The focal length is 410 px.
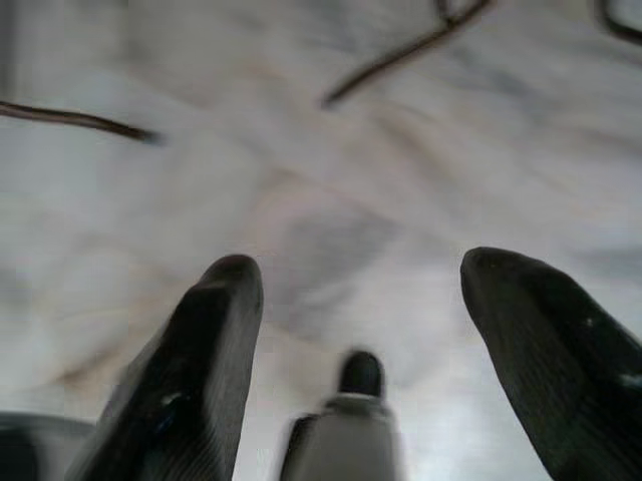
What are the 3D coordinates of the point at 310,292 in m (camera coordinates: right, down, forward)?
(-0.019, 0.096, 0.679)

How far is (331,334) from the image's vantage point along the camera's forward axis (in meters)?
0.65

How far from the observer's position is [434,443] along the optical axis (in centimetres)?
58.1

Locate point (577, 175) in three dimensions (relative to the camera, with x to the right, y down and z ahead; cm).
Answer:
(48.6, -11.2, 76.8)

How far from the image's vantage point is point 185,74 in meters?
0.81

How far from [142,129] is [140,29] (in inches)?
10.02

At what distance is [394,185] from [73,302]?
62.3cm

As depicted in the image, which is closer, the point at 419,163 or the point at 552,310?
the point at 552,310

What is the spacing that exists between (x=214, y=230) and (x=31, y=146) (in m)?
0.41

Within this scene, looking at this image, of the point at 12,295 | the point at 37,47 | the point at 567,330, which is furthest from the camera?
the point at 37,47

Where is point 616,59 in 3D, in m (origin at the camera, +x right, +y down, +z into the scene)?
(0.583, -0.346, 0.801)

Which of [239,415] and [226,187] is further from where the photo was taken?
[226,187]

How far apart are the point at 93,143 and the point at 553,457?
0.89 m

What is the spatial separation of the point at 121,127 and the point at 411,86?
0.55m

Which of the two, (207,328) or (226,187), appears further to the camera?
(226,187)

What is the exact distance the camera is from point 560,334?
0.06 meters

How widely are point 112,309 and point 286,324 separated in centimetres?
32.4

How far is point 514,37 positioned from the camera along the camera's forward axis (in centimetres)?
81.4

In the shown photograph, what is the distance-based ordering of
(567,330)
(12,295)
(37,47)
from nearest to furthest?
(567,330), (12,295), (37,47)

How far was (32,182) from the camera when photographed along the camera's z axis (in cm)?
77.6

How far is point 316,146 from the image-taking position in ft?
2.54

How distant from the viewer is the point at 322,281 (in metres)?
0.68

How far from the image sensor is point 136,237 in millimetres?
749
